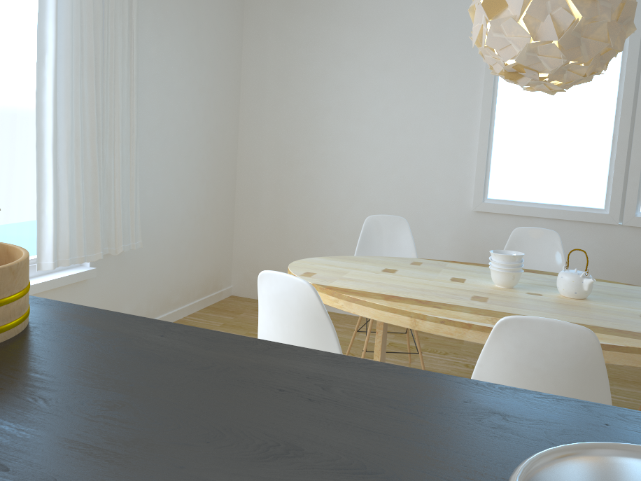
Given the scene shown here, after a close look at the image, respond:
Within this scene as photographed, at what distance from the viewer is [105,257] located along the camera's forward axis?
11.8ft

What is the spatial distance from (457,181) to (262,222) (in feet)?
5.16

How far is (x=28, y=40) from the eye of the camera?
298 centimetres

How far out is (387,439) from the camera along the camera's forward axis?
2.82 feet

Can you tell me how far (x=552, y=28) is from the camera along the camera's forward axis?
2218mm

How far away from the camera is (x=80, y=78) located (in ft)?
10.1

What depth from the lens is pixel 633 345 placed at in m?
2.09

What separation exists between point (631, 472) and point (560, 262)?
112 inches

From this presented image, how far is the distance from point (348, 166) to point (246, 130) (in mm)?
898

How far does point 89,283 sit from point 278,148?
1910mm

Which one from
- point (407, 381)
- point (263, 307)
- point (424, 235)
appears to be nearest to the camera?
point (407, 381)

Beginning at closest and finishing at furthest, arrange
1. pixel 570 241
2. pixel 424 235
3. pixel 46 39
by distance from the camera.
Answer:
1. pixel 46 39
2. pixel 570 241
3. pixel 424 235

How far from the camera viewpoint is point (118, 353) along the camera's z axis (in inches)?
43.5

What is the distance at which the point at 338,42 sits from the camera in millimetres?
4542

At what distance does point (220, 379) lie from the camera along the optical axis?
102 cm

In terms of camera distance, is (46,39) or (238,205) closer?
(46,39)

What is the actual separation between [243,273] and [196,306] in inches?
22.8

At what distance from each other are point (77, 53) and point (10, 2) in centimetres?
36

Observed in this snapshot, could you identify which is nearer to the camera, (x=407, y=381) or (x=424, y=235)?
(x=407, y=381)

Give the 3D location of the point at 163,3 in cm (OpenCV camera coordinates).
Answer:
(-98, -148, 379)

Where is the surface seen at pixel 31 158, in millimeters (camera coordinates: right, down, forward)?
(-1459, -414, 3100)

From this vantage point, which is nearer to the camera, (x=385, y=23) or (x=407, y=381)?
(x=407, y=381)

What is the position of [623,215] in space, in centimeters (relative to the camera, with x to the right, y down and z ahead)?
(196, -16, 402)
